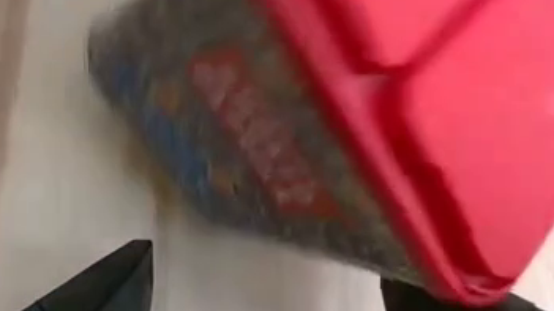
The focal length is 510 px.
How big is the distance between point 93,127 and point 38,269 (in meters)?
0.04

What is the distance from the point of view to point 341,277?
0.15 meters

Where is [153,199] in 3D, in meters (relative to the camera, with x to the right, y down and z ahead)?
(-0.036, 0.013, 0.145)

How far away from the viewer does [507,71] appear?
0.07m

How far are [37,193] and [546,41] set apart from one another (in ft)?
0.41

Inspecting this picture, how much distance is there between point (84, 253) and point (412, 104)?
0.10m

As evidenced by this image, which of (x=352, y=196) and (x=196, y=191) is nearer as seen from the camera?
(x=352, y=196)

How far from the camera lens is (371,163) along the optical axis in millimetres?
68

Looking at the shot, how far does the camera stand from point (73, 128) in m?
0.15

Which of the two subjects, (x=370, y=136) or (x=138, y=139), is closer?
(x=370, y=136)

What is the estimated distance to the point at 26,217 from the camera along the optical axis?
13.4cm

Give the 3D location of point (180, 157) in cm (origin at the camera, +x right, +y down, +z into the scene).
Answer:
(-2.3, 0.0, 11.8)

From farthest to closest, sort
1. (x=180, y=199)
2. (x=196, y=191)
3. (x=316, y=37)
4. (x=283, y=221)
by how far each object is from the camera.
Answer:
(x=180, y=199) > (x=196, y=191) > (x=283, y=221) > (x=316, y=37)

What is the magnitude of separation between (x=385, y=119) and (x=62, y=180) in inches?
4.16

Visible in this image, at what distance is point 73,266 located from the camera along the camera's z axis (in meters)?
0.13

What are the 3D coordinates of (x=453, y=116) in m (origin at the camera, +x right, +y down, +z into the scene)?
(0.023, -0.005, 0.070)

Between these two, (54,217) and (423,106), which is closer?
(423,106)

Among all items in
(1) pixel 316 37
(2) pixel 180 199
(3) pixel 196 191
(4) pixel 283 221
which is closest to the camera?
(1) pixel 316 37

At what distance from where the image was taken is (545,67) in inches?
3.08

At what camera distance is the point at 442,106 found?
0.07 m

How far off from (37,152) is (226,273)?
6.5 cm

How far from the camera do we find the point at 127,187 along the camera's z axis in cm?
14.4
